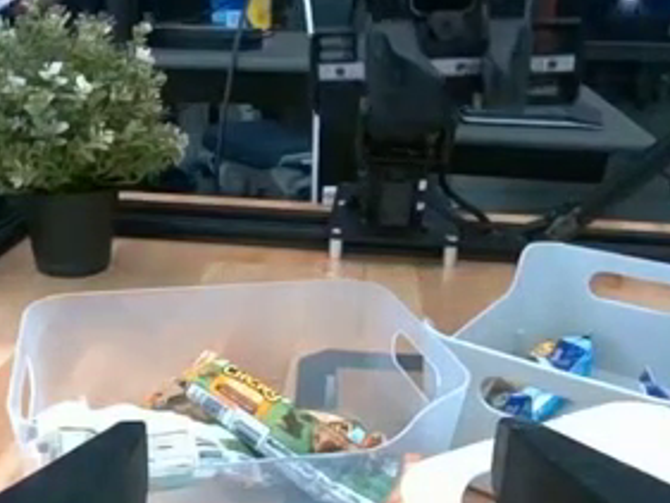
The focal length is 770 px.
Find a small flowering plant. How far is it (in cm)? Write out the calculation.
Pixel: (51, 127)
Edge pixels: (57, 10), (57, 191)
Apparent size = 191 - 10 = 181 px
Physical size ≈ 14.2 cm
Depth = focal length × physical size / apparent size = 770 × 14.2 / 181 = 60.4 cm
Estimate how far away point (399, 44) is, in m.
0.53
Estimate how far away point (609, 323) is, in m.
0.51
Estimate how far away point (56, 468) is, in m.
0.09
